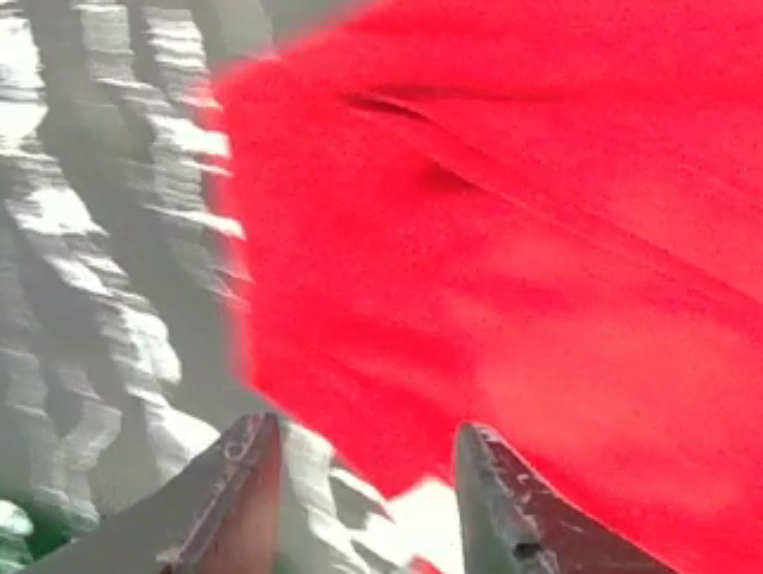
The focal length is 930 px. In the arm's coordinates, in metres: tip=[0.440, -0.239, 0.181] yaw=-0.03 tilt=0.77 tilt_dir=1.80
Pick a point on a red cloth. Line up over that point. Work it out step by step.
Red cloth: at (723, 186)
Where the gripper would land: (485, 328)
Offset right in the picture ~ 0.067 m
Offset up in the picture ~ 0.045 m
Picture right, in the arm's axes = (cos(yaw), sin(yaw)) = (cos(-0.03), sin(-0.03)) = (1.000, -0.030)
Picture up, in the arm's axes = (-sin(yaw), cos(yaw)) = (0.030, 1.000)
Move = offset right * picture right + offset up * picture up = 0.067 * (1.000, -0.030) + 0.045 * (0.030, 1.000) = (0.068, 0.043) m
New position = tip + move = (0.440, -0.239) + (0.068, 0.043) = (0.508, -0.196) m
Length of the move = sqrt(0.068**2 + 0.043**2) = 0.080 m
Lined up already (within 0.02 m)? 0.080 >= 0.02, so no
